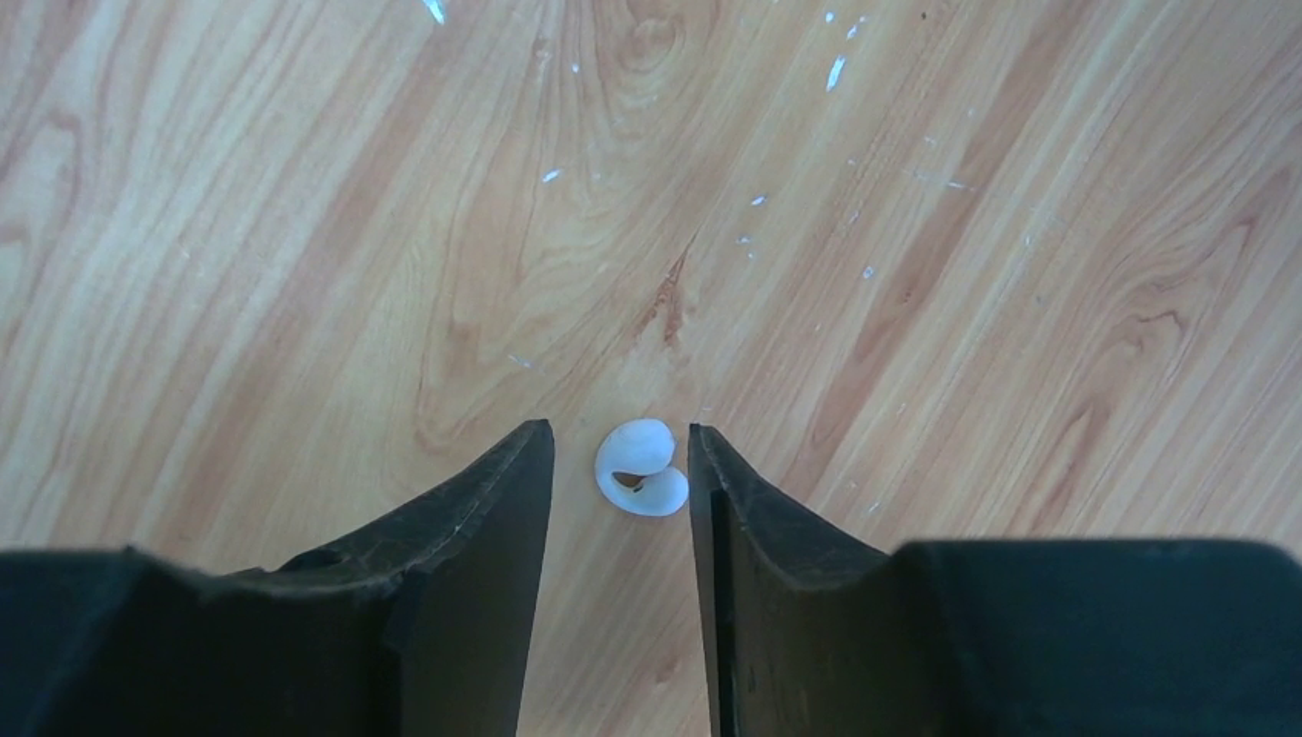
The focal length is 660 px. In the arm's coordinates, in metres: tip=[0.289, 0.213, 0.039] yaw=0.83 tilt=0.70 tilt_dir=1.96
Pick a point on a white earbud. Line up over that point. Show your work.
White earbud: at (634, 452)
Where the gripper would land: (589, 410)
Error right in the image ≈ 0.012 m
Error up in the image ≈ -0.013 m
Image right, in the arm's axes = (cos(yaw), sin(yaw)) = (cos(0.83), sin(0.83)) = (0.675, 0.738)
Image up, in the arm's axes = (-sin(yaw), cos(yaw)) = (-0.738, 0.675)
Move = error right · image right + error up · image up = 0.012 · (0.675, 0.738) + (-0.013) · (-0.738, 0.675) = (0.018, 0.000) m
New position = tip + move = (0.289, 0.213) + (0.018, 0.000) = (0.307, 0.213) m
Length of the move = √(0.018² + 0.000²) = 0.018 m
Lined up to begin with (within 0.02 m)? 0.018 < 0.02, so yes
